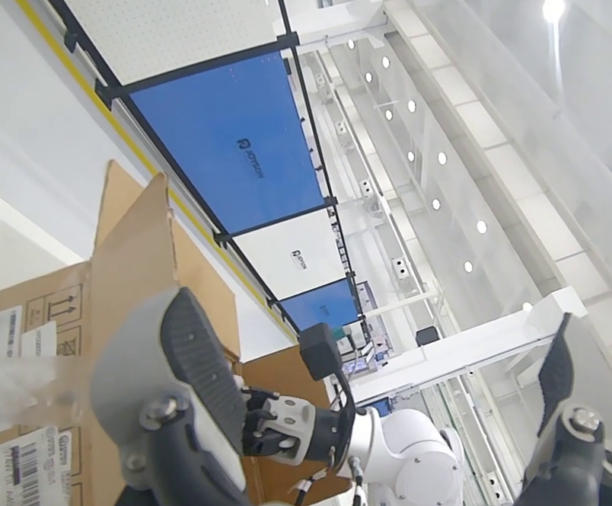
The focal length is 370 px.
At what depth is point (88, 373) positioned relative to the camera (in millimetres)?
274

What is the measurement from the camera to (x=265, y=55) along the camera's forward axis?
2369 mm

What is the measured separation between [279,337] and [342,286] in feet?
3.184

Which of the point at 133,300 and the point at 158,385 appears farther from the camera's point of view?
the point at 133,300

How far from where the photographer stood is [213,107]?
101.21 inches

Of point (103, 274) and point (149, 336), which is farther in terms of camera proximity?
point (103, 274)

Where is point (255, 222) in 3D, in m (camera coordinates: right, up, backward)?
(-0.430, 0.266, -3.405)

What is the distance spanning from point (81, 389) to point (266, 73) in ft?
8.163

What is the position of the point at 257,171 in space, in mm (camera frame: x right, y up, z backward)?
(-356, 617, -2999)

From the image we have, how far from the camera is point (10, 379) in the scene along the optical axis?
0.268 meters

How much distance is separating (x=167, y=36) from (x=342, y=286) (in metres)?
3.044

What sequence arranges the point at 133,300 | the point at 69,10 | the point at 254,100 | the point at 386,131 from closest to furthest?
the point at 133,300
the point at 69,10
the point at 254,100
the point at 386,131

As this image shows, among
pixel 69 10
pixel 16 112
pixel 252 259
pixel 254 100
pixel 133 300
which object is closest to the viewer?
pixel 133 300

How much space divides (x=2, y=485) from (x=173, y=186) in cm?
275.9

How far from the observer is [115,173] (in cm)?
39.5

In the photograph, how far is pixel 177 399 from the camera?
0.085m

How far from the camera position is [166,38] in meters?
2.225

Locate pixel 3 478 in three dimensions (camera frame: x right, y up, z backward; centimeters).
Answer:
(-20.5, -15.0, -25.6)

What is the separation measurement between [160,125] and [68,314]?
2.545 m

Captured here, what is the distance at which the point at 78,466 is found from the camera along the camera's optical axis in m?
0.248

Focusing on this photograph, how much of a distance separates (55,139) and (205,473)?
207.2cm

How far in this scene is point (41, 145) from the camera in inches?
65.97

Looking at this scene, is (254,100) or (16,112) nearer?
(16,112)
